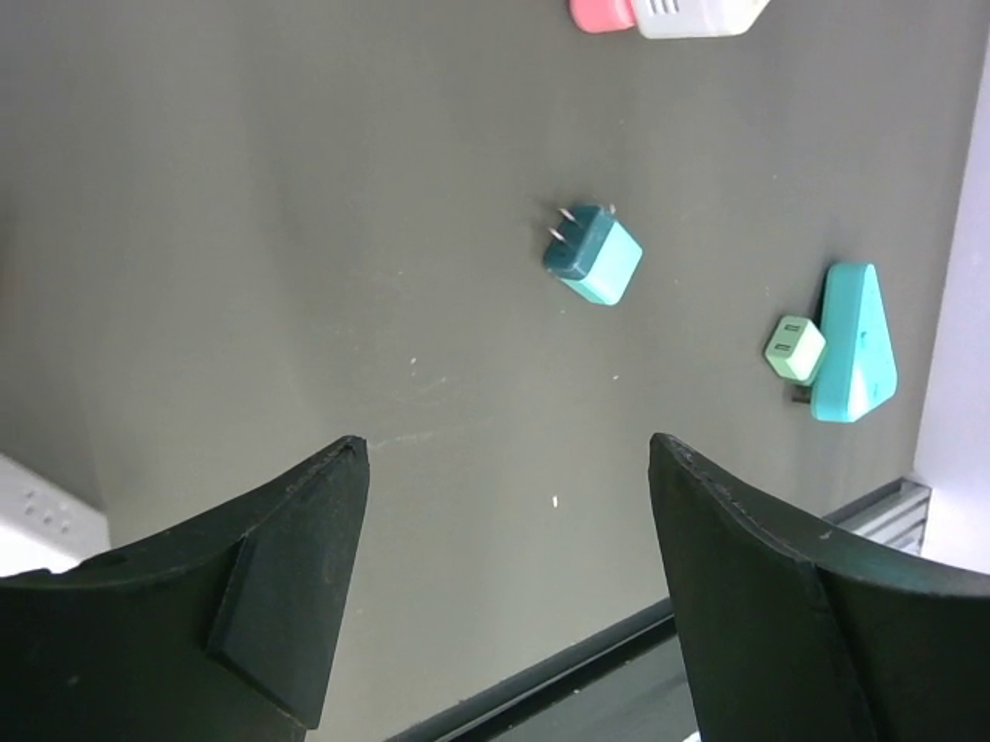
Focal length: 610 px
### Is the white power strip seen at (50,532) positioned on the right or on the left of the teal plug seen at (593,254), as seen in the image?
Left.

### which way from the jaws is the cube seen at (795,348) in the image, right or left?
Right.

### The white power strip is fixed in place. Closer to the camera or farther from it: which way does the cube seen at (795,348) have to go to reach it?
Closer.

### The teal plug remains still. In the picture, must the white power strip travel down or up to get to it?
Up.

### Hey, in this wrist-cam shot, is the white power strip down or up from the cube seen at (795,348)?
Down.

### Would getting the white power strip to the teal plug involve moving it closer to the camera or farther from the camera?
Farther.

